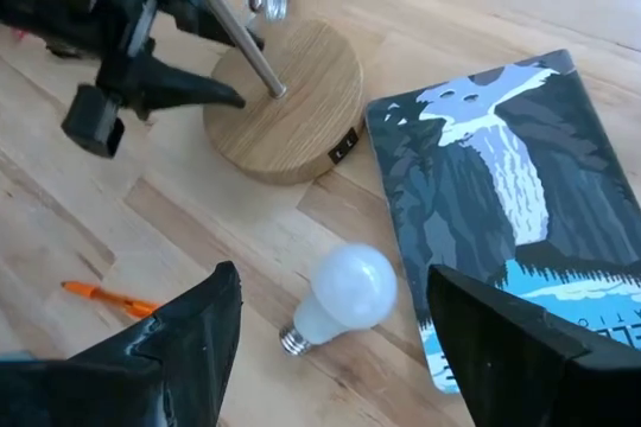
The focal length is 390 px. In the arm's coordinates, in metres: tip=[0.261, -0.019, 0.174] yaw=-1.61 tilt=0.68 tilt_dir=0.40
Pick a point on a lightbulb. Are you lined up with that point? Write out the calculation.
Lightbulb: pixel (348, 303)
Spot straight below the gripper: (391, 297)
Error right in the picture ≈ -0.024 m
Error up in the picture ≈ -0.004 m
Picture right, in the arm's axes = (cos(yaw), sin(yaw)) = (cos(-1.61), sin(-1.61)) = (-0.039, -0.999)
Picture up, in the arm's axes = (-sin(yaw), cos(yaw)) = (0.999, -0.039)
Move = error right × picture right + error up × picture up = -0.024 × (-0.039, -0.999) + (-0.004) × (0.999, -0.039) = (-0.003, 0.024) m
Goal = tip + move = (0.261, -0.019) + (-0.003, 0.024) = (0.258, 0.005) m
Distance to move = √((-0.003)² + 0.024²) = 0.024 m
Lined up (within 0.02 m)? 0.024 ≥ 0.02, so no
